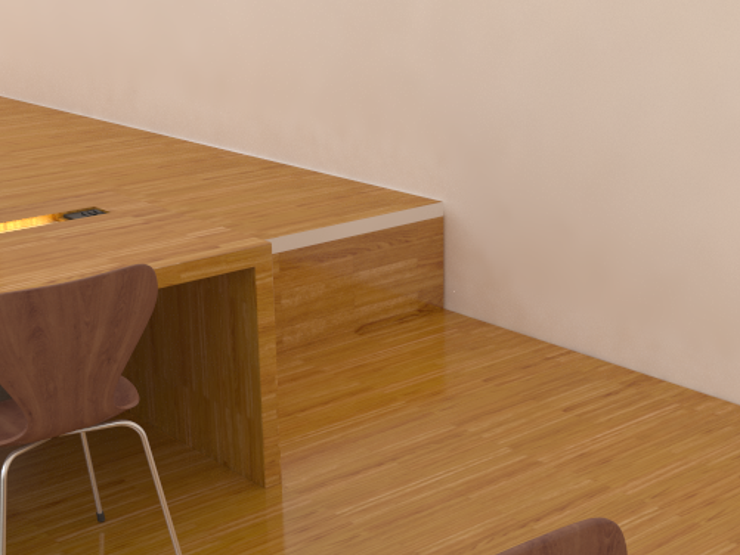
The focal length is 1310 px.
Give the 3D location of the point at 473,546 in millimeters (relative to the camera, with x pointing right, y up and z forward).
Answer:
(225, -587, 2837)

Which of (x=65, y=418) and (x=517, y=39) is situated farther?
(x=517, y=39)

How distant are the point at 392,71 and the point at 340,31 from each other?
0.99 ft

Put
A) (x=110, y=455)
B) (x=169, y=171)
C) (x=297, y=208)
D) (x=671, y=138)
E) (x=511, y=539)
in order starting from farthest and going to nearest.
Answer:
(x=169, y=171)
(x=297, y=208)
(x=671, y=138)
(x=110, y=455)
(x=511, y=539)

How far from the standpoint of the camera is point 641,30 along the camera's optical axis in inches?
143

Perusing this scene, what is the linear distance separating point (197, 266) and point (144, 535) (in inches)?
24.2

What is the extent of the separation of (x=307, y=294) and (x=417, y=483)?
1.08 meters

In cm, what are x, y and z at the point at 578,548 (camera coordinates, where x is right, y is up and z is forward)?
(23, -30, 143)

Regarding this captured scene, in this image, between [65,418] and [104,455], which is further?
[104,455]

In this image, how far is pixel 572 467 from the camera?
3.22 m

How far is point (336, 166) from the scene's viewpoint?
15.8 ft

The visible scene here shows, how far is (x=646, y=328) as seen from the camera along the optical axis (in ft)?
12.5

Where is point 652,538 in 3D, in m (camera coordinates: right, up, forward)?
(0.62, -0.57, 2.86)

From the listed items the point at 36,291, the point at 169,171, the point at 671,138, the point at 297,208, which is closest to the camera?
the point at 36,291

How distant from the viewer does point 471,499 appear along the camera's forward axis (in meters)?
3.06

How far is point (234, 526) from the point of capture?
2.95 meters

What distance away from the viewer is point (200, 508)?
9.98 ft

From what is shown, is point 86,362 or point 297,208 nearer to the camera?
point 86,362

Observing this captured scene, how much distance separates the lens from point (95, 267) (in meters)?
2.81

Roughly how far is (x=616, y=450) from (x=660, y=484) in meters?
0.21

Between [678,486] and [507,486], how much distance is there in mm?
406

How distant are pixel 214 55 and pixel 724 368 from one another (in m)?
2.58

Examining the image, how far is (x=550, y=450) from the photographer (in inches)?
131
